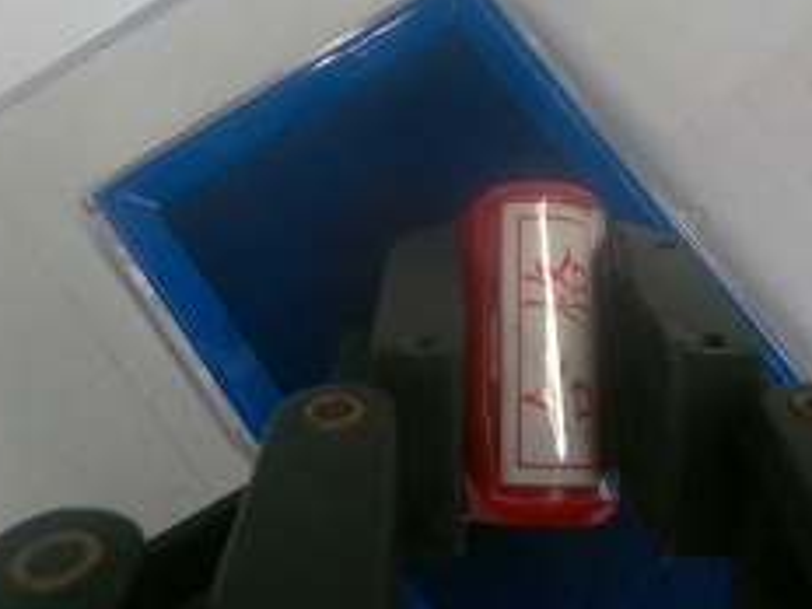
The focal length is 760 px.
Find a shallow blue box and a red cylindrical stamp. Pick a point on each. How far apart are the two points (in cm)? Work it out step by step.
Shallow blue box: at (257, 218), depth: about 13.5 cm
Red cylindrical stamp: at (533, 260), depth: about 9.8 cm
Offset across the image: about 4.6 cm
Depth offset = 13.5 - 9.8 = 3.7 cm
Distance = sqrt(offset across the image^2 + depth offset^2) = sqrt(4.6^2 + 3.7^2) = 5.9 cm
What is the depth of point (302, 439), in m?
0.067
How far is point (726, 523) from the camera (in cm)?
7.7
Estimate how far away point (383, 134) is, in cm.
14.2
